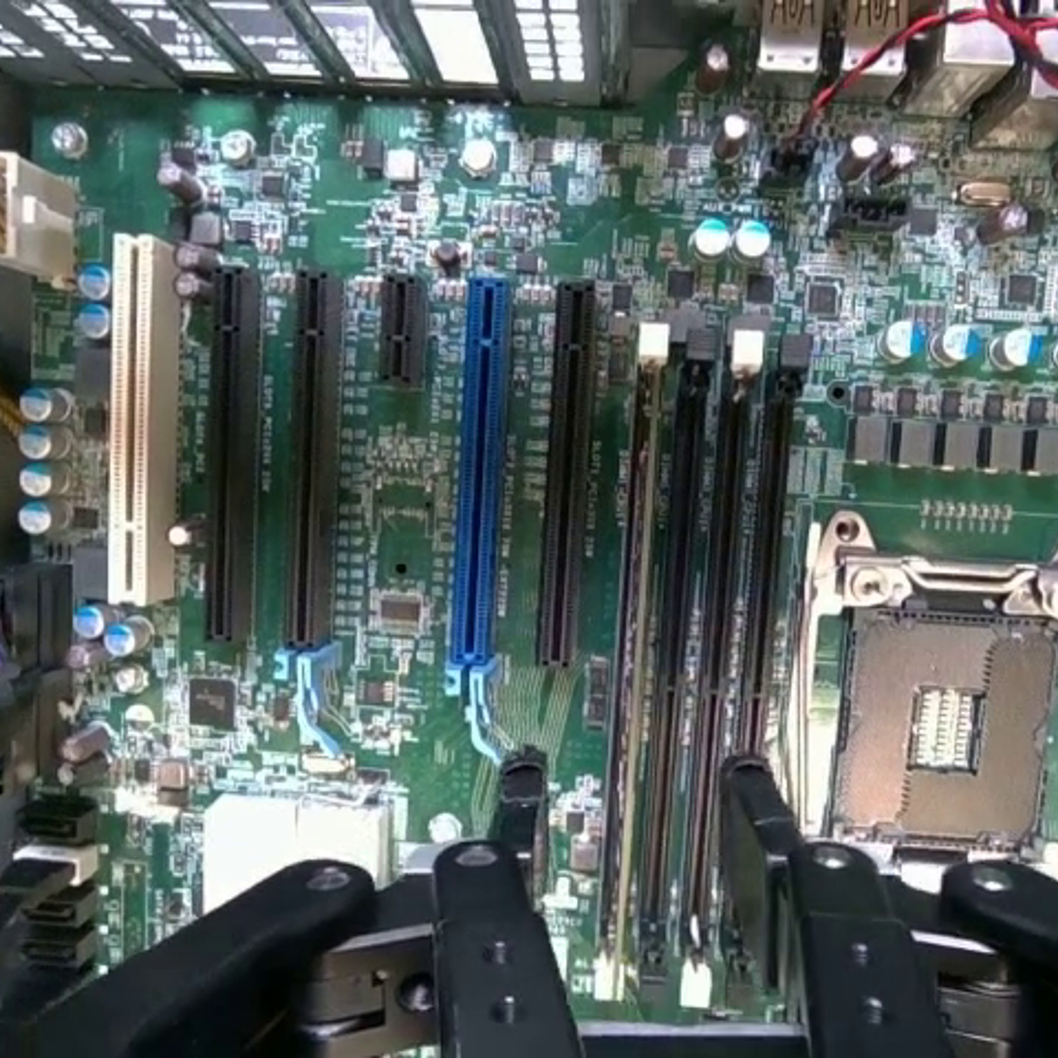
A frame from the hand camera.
point-to-point distance the ram at pixel x=635, y=664–the empty CPU socket at pixel x=955, y=704 ... 7.8 cm
the empty CPU socket at pixel x=955, y=704 physical width ... 4.7 cm
